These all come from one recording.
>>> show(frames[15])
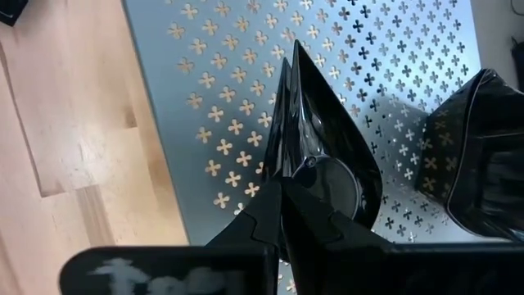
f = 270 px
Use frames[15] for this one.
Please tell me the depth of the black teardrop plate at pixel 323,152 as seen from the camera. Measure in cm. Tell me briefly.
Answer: Looks like 12.0 cm.
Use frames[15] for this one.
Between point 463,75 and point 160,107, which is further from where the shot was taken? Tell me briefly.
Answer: Point 463,75, I'd say.
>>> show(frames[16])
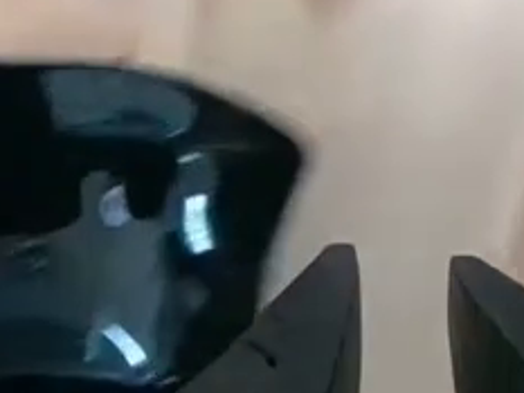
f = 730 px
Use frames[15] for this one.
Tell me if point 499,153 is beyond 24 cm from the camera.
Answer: no
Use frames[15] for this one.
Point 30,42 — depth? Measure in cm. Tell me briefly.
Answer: That's 22.3 cm.
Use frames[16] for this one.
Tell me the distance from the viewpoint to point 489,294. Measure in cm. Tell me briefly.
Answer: It's roughly 8.8 cm from the lens.
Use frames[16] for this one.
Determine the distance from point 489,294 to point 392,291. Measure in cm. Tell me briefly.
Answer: I get 11.5 cm.
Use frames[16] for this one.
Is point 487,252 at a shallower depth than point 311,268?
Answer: no
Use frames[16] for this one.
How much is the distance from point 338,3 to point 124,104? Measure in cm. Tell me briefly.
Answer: The distance is about 5.9 cm.
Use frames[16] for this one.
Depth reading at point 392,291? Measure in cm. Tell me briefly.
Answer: Maybe 20.1 cm.
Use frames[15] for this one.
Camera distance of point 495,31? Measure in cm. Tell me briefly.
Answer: Estimated at 175.7 cm.
